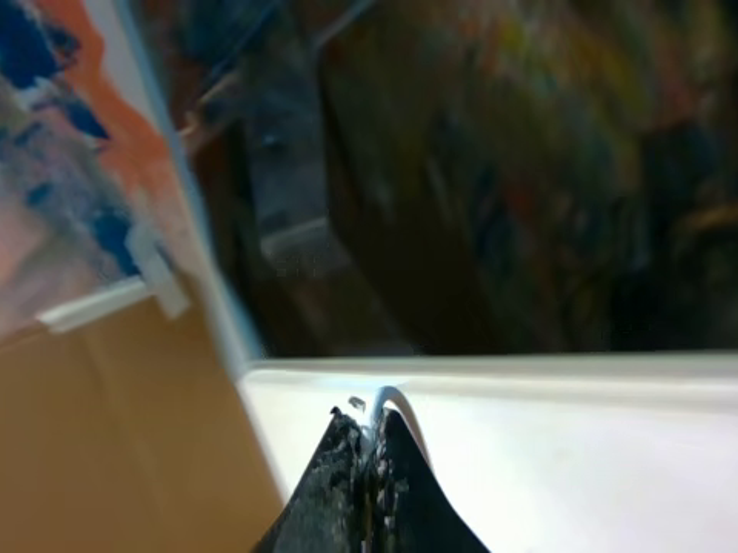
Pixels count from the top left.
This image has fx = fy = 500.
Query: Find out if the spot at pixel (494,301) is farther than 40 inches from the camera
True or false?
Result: true
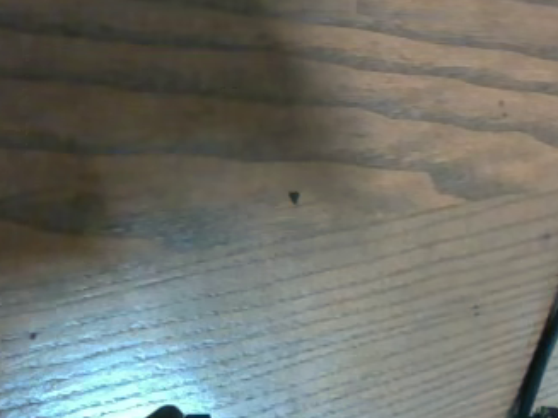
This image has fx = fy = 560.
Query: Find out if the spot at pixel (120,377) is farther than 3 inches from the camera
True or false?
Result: true
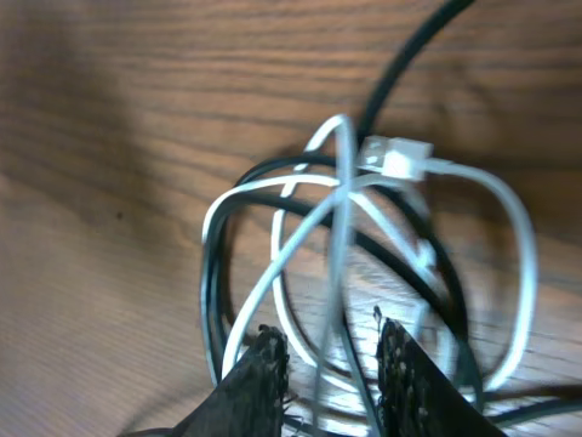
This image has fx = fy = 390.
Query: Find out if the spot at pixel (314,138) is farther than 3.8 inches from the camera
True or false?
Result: true
